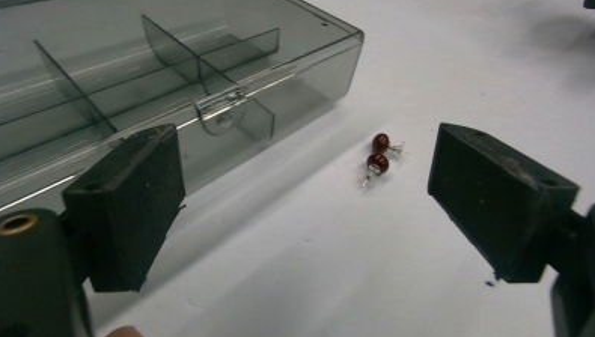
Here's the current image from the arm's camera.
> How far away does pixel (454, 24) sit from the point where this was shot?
~30.7 cm
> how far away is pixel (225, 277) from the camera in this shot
~12.5 cm
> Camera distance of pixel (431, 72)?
~24.4 cm
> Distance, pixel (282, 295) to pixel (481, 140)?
~8.6 cm
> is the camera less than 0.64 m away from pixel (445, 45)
Yes
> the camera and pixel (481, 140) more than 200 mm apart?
No
